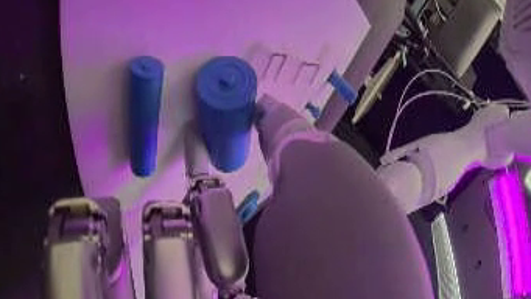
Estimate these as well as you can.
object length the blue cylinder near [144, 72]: 5 centimeters
